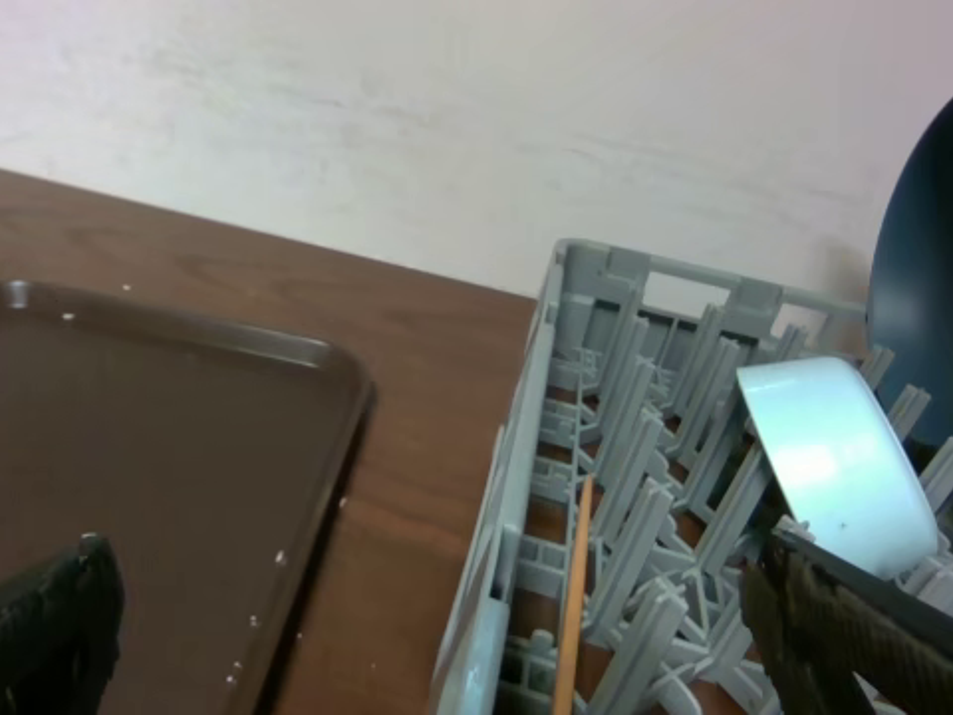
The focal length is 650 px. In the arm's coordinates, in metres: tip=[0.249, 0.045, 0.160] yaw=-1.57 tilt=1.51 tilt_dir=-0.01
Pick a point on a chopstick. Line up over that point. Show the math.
Chopstick: at (568, 646)
Going straight down, the gripper lands: below the image
Error right in the image ≈ 0.079 m
Error up in the image ≈ 0.110 m
Image right, in the arm's axes = (cos(yaw), sin(yaw)) = (cos(-1.57), sin(-1.57)) = (0.001, -1.000)
Image up, in the arm's axes = (-sin(yaw), cos(yaw)) = (1.000, 0.001)
Move = error right · image right + error up · image up = 0.079 · (0.001, -1.000) + 0.110 · (1.000, 0.001) = (0.110, -0.079) m
Target = tip + move = (0.249, 0.045) + (0.110, -0.079) = (0.359, -0.034) m
Length of the move = √(0.110² + (-0.079)²) = 0.135 m
Lined up to begin with (within 0.02 m)? 0.135 ≥ 0.02, so no
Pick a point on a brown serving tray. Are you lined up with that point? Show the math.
Brown serving tray: at (34, 416)
Going straight down, the gripper lands: below the image
Error right in the image ≈ -0.207 m
Error up in the image ≈ 0.238 m
Image right, in the arm's axes = (cos(yaw), sin(yaw)) = (cos(-1.57), sin(-1.57)) = (0.001, -1.000)
Image up, in the arm's axes = (-sin(yaw), cos(yaw)) = (1.000, 0.001)
Move = error right · image right + error up · image up = -0.207 · (0.001, -1.000) + 0.238 · (1.000, 0.001) = (0.238, 0.207) m
Target = tip + move = (0.249, 0.045) + (0.238, 0.207) = (0.487, 0.252) m
Length of the move = √(0.238² + 0.207²) = 0.315 m
Lined up (within 0.02 m)? 0.315 ≥ 0.02, so no
